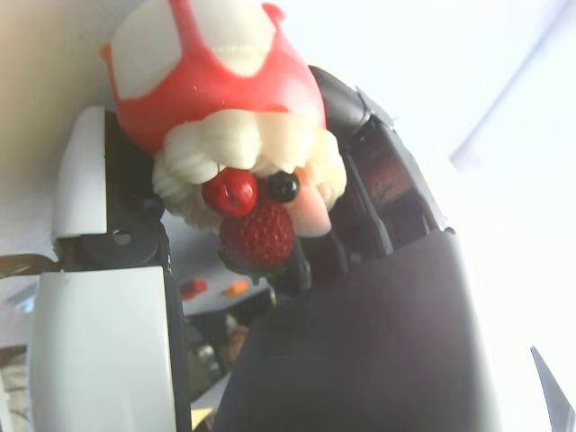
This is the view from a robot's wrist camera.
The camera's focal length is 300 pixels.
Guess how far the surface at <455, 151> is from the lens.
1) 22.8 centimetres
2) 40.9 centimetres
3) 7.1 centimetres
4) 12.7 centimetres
2
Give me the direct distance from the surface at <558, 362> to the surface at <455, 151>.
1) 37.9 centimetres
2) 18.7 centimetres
1
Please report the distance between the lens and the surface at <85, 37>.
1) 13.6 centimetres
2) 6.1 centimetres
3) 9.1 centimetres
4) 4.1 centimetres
3
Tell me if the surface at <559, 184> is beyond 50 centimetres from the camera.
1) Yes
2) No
2
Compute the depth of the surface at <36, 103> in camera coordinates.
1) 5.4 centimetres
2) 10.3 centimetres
2
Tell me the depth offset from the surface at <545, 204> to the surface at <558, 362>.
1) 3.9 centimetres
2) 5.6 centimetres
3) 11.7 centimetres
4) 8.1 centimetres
3
